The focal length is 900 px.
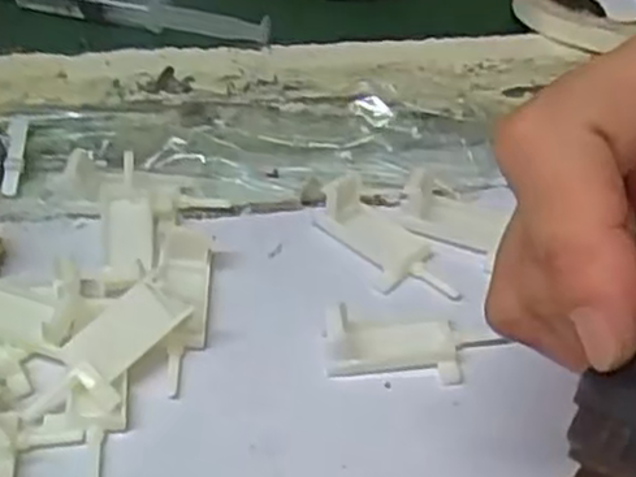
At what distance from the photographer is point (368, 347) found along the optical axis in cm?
28.8

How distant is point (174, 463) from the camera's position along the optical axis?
10.26 inches

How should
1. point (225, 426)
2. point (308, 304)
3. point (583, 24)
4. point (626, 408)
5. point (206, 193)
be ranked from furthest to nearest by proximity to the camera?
point (583, 24)
point (206, 193)
point (308, 304)
point (225, 426)
point (626, 408)

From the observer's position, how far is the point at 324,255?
0.320 m

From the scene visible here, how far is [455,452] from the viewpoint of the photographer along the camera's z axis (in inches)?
10.46

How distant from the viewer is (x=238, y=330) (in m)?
0.296

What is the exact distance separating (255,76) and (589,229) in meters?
0.226

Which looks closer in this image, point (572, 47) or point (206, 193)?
point (206, 193)

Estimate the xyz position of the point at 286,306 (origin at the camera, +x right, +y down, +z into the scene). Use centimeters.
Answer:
(-1.1, 2.3, 30.4)

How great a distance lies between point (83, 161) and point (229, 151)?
0.180 ft

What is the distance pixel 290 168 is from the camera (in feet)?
1.133

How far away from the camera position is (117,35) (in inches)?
15.82

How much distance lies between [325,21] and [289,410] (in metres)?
0.234

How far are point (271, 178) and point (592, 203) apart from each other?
0.645ft

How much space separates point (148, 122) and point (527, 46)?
164mm

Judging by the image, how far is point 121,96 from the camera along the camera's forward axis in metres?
0.350

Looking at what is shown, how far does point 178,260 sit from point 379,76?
11.9cm

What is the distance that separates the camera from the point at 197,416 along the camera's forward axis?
272 millimetres

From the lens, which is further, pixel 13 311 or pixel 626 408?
pixel 13 311

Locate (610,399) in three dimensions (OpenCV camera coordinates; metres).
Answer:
(0.051, 0.028, 0.160)

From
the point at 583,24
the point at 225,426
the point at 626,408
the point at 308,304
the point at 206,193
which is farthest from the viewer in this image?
the point at 583,24

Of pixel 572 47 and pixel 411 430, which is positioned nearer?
pixel 411 430

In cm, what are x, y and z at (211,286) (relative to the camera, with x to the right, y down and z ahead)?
(-3.6, 1.6, 30.7)
